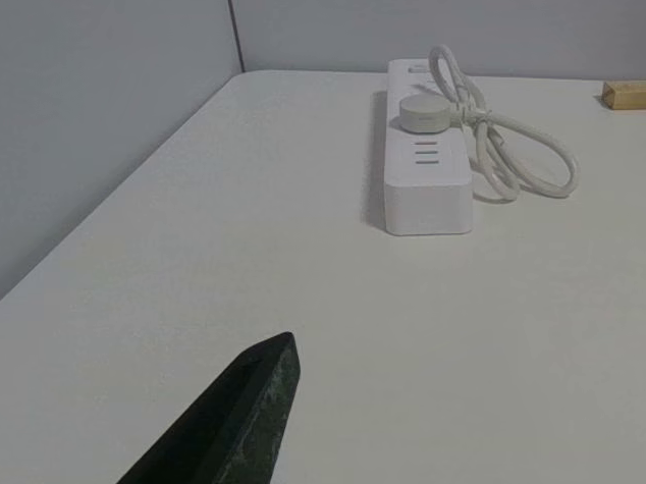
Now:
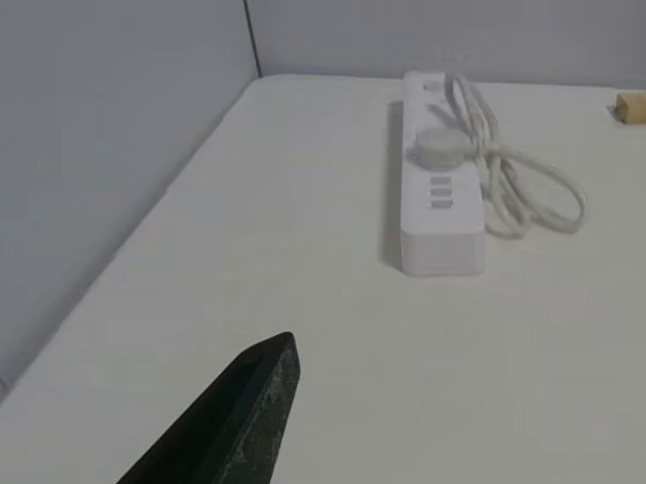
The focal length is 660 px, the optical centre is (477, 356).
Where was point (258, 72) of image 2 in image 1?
[240, 68]
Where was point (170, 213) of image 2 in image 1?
[145, 184]
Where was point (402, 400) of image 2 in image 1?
[385, 348]
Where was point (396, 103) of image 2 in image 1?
[381, 92]
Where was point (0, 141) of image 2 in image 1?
out of view
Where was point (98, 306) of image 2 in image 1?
[62, 265]
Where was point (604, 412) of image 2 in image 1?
[603, 356]
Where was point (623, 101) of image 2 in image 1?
[609, 88]
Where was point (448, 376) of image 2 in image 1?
[435, 325]
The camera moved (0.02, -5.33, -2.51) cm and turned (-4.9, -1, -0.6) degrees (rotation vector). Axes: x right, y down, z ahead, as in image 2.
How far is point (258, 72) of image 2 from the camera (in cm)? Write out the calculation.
Match in image 1: (240, 68)
Lens distortion: small
Corrected for the turn = (240, 68) rotated by (4.9, 1, 0.6) degrees = (247, -2)
Parallax in y = -2 − 72 = -74 px
Pixels from centre = -2 − 356 = -358 px
Depth = (focal length × move down − pixels from centre × move ahead) / parallax = (660 × (-5.33) − (-358) × (-2.51)) / (-74) = (-3517.8 − 898.58) / (-74) = -4416.38 / (-74) = 59.7 cm
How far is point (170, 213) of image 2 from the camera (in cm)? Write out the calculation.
Match in image 1: (145, 184)
Lens distortion: small
Corrected for the turn = (145, 184) rotated by (4.9, 1, 0.6) degrees = (153, 120)
Parallax in y = 120 − 213 = -93 px
Pixels from centre = 120 − 356 = -236 px
Depth = (focal length × move down − pixels from centre × move ahead) / parallax = (660 × (-5.33) − (-236) × (-2.51)) / (-93) = (-3517.8 − 592.36) / (-93) = -4110.16 / (-93) = 44.2 cm
